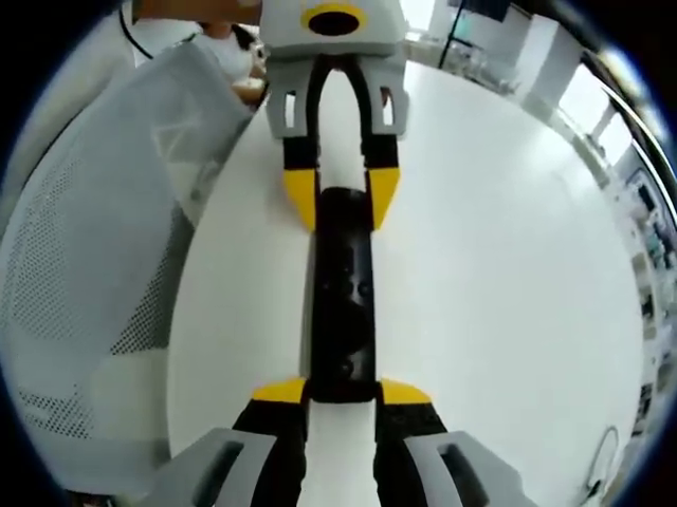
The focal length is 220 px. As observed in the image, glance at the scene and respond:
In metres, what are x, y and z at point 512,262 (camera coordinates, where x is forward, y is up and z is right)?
(0.167, 0.007, 0.163)

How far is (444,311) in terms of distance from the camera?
145 millimetres

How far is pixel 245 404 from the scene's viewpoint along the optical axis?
113mm

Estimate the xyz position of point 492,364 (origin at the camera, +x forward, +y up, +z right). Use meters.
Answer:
(0.131, -0.072, 0.116)

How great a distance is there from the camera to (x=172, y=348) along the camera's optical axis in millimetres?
120

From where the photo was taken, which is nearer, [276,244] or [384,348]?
[384,348]

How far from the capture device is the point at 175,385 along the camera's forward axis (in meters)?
0.11

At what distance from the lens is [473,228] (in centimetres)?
17.6

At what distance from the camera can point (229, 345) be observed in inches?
4.96

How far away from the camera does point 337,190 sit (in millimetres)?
155

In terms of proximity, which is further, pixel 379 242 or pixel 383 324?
pixel 379 242

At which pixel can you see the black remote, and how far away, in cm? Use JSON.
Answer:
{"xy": [344, 306], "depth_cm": 11.8}

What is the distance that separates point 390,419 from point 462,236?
160 millimetres

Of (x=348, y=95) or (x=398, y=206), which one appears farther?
(x=348, y=95)

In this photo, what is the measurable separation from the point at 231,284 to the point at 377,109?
0.499ft

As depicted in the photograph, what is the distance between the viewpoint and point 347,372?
0.342 ft

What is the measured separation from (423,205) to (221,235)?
169 mm

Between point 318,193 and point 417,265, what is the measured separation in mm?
87
